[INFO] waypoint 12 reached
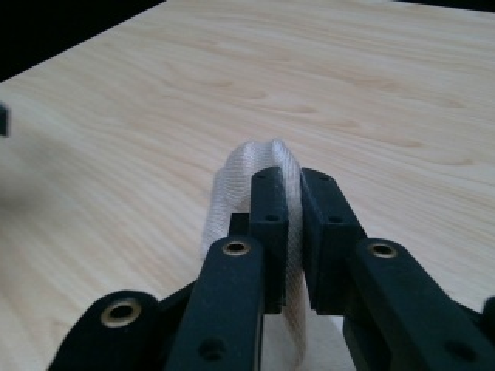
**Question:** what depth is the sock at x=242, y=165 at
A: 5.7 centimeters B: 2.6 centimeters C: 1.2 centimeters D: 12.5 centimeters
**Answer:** D

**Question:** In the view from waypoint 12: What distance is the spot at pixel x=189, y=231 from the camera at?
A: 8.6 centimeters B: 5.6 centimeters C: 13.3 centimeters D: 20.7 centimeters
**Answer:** D

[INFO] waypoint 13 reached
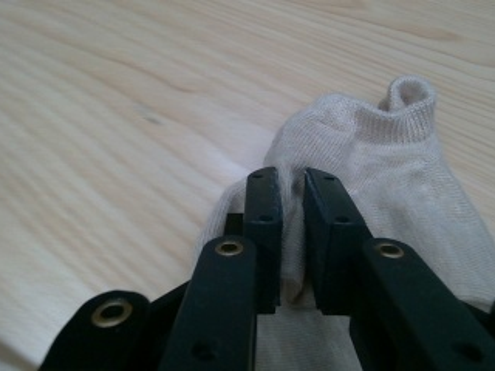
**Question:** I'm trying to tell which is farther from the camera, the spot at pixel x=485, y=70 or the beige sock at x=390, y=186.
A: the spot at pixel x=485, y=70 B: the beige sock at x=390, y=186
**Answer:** A

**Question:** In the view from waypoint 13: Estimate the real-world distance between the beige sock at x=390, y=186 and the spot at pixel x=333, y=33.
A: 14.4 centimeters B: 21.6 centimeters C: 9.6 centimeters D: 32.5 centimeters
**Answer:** C

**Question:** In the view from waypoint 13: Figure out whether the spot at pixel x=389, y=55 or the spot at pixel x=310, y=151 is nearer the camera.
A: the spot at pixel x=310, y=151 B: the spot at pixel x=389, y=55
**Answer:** A

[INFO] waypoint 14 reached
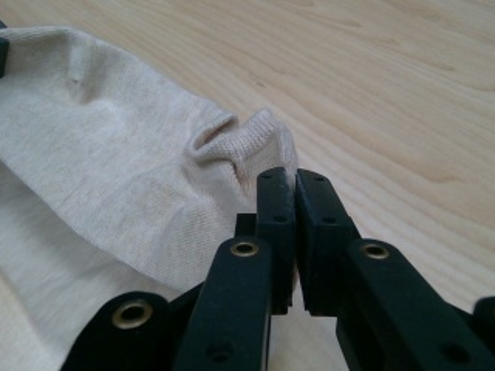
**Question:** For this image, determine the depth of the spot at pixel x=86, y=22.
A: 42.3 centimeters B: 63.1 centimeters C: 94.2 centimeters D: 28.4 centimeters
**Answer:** D

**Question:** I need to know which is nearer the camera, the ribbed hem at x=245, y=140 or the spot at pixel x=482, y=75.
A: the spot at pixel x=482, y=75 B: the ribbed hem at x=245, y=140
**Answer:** B

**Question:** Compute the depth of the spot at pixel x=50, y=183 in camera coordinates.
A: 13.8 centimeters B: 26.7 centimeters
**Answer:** A

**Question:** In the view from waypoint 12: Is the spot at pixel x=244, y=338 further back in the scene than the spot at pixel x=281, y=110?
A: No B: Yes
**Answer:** A

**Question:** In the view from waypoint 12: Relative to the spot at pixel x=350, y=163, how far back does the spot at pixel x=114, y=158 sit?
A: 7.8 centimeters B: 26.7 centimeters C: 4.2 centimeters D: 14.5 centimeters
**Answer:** C

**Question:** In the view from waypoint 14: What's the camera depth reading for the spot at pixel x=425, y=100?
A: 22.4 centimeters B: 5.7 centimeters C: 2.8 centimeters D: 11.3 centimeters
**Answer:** A

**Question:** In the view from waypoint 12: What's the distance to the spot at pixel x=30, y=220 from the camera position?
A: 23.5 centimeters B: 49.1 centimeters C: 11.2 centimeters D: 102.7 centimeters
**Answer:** A

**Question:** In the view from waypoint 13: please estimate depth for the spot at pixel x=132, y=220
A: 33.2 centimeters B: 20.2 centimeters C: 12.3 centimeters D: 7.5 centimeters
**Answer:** C

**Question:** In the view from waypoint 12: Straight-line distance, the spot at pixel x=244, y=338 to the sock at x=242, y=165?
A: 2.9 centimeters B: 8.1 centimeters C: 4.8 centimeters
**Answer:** B

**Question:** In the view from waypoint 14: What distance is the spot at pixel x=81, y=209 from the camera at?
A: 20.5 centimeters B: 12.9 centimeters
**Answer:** B

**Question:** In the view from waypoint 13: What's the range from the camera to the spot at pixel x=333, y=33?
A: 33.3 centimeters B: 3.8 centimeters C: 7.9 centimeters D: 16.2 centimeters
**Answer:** D

